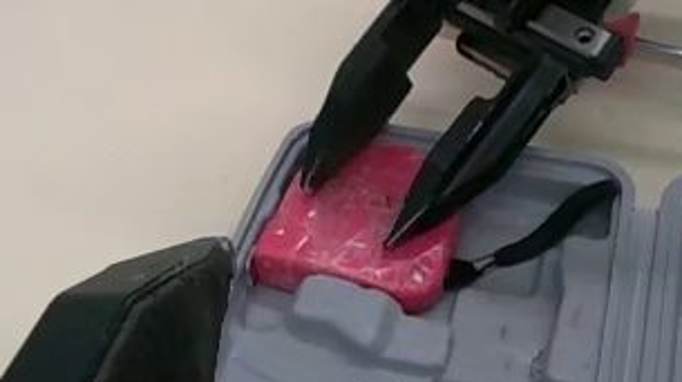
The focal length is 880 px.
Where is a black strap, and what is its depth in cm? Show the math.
Position in the image: (586, 199)
Endpoints: (446, 285), (618, 189)
Apparent size = √((618 - 446)² + (285 - 189)²) = 197 px
Real size ≈ 6.3 cm
Depth = focal length · real size / apparent size = 880 · 6.3 / 197 = 28.1 cm
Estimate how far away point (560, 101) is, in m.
0.270
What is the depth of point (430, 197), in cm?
26.9
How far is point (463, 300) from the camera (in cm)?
26.8
